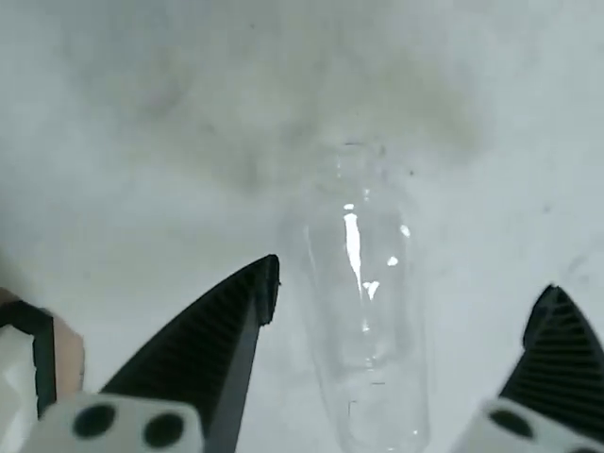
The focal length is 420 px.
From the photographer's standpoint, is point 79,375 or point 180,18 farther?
point 79,375

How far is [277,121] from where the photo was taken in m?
0.151

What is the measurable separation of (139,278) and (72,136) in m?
0.059

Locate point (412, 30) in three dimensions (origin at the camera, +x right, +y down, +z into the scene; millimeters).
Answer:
(34, -65, 142)

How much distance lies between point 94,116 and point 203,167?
0.127ft

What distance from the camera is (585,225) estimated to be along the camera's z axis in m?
0.178

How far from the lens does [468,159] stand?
16.4 cm

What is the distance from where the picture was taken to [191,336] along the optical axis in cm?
9.9

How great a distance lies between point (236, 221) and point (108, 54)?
70 mm

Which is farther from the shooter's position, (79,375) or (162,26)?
(79,375)

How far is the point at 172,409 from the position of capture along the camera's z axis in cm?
7.5

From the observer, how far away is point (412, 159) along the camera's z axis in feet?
0.531

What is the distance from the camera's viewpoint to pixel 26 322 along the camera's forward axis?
16.8 centimetres

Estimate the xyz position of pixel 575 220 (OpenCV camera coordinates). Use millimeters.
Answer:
(110, -3, 177)

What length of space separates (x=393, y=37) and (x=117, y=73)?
91 millimetres

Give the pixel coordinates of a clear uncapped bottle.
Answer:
(363, 303)

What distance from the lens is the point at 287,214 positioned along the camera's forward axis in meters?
0.167
